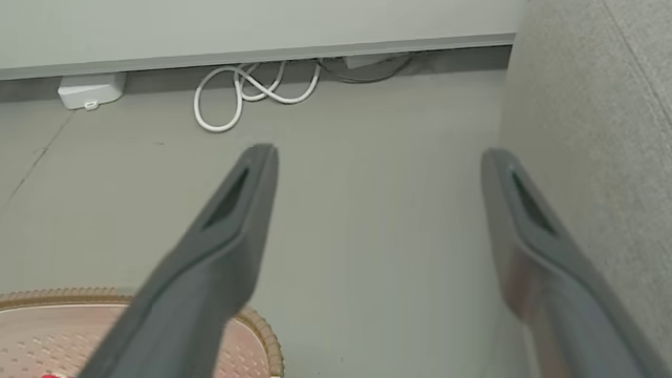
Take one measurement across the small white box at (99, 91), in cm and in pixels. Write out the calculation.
Physical size ≈ 10.0 cm
Edge pixels: (59, 94), (123, 90)
Size in the image = sqrt((123 - 59)^2 + (94 - 90)^2) = 64 px
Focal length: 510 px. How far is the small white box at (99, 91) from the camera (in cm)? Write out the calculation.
Depth = focal length * physical size / size in the image = 510 * 10.0 / 64 = 79.7 cm
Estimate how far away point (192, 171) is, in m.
0.708
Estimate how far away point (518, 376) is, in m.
0.475
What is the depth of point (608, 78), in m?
0.275
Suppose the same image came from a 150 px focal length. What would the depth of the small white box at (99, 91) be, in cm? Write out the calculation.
Depth = focal length * physical size / size in the image = 150 * 10.0 / 64 = 23.4 cm
